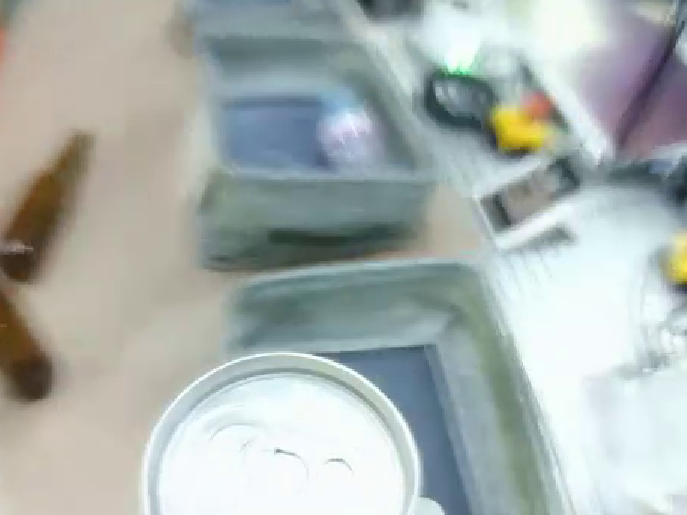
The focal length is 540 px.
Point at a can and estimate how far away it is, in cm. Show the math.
Pixel: (284, 470)
Endpoints: (143, 484), (419, 484)
Apparent span = 419 − 143 = 276 px
Actual span ≈ 5.3 cm
Distance = focal length × actual span / apparent span = 540 × 5.3 / 276 = 10.4 cm
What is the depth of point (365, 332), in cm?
48.1
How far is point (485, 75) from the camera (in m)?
0.878
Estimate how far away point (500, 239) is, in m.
0.708
